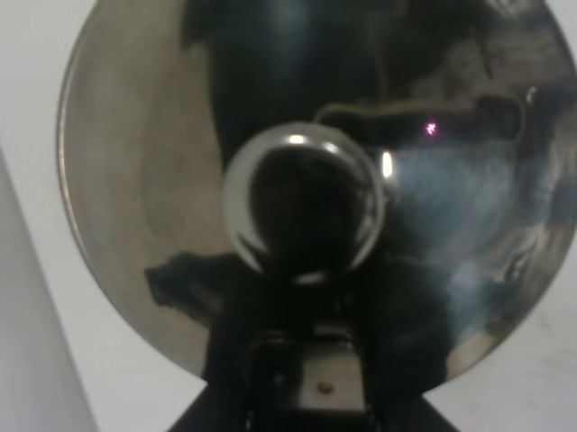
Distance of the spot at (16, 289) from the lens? Approximately 36.9 centimetres.
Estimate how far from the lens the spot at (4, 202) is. Approximately 35.0 centimetres.
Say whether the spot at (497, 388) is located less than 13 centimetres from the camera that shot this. No.
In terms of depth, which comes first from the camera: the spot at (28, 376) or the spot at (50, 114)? The spot at (50, 114).
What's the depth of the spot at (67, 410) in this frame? Approximately 38.5 centimetres.
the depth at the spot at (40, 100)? Approximately 31.0 centimetres.
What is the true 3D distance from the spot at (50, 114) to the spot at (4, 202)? Approximately 7.9 centimetres.
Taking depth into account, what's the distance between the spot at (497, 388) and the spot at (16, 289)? Approximately 30.5 centimetres.
